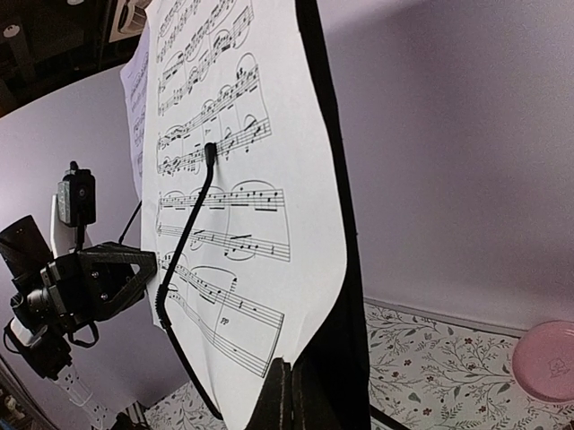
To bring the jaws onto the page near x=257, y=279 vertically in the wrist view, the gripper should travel 1.2 centimeters up.
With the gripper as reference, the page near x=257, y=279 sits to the left.
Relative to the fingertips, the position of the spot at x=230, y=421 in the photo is lower.
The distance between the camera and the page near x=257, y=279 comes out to 12.0 centimeters.
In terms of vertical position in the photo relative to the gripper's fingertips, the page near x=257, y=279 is further up.
